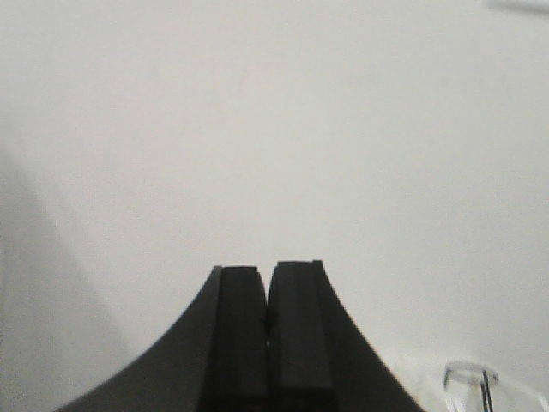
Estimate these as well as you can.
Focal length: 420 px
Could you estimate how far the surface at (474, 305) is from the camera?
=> That's 29.1 inches.
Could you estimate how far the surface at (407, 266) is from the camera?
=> That's 30.1 inches.
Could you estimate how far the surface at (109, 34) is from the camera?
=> That's 31.7 inches.
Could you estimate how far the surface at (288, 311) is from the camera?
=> That's 3.5 inches.
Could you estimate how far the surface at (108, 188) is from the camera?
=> That's 32.3 inches.
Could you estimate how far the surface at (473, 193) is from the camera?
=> That's 28.9 inches.
